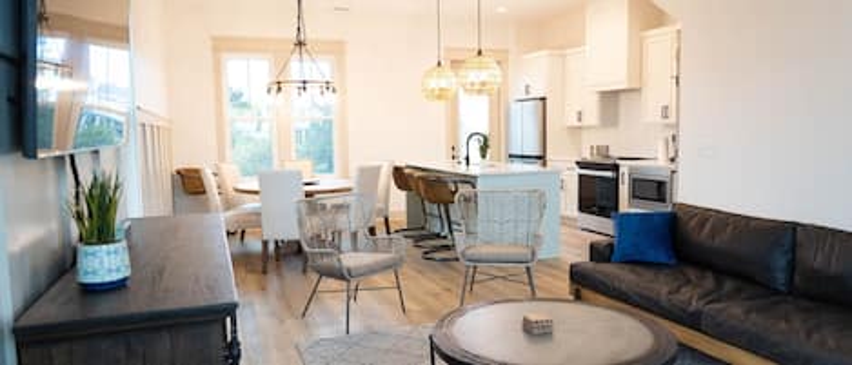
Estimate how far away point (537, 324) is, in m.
2.48
